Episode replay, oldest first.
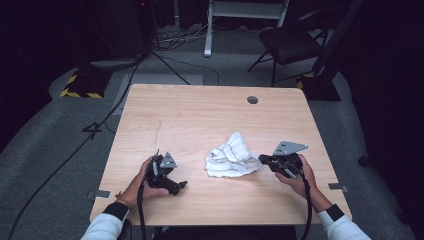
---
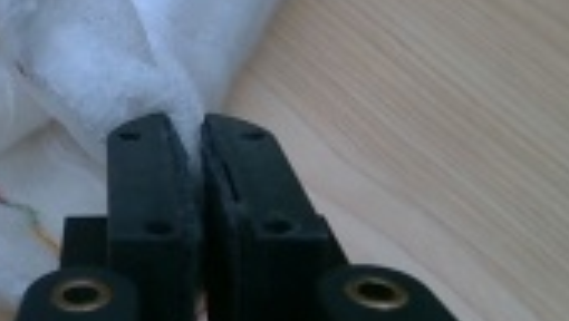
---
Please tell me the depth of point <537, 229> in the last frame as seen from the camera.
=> 20.0 cm.
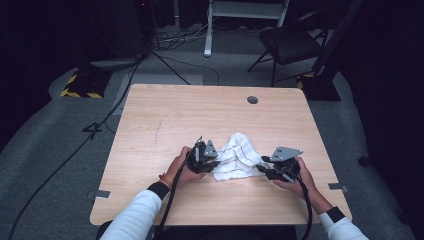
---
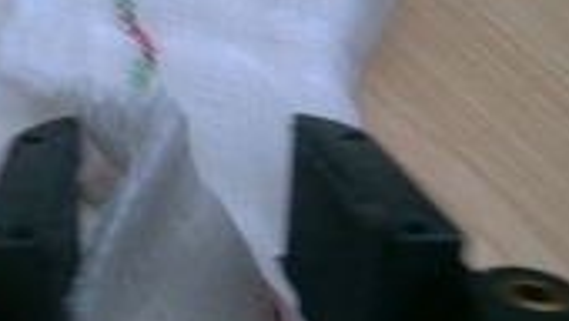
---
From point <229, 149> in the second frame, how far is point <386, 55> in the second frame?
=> 12.7 cm.
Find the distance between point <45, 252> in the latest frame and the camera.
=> 6.7 cm.
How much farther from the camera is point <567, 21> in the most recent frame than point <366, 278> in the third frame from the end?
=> 13.6 cm.
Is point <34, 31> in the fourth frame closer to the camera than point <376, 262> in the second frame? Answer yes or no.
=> Yes.
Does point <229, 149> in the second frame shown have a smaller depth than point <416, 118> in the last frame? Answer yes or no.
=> Yes.
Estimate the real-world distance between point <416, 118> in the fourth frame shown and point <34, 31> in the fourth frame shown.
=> 9.4 cm.
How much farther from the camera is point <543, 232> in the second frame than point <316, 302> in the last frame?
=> 11.2 cm.
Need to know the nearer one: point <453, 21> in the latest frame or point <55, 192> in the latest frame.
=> Point <55, 192> in the latest frame.
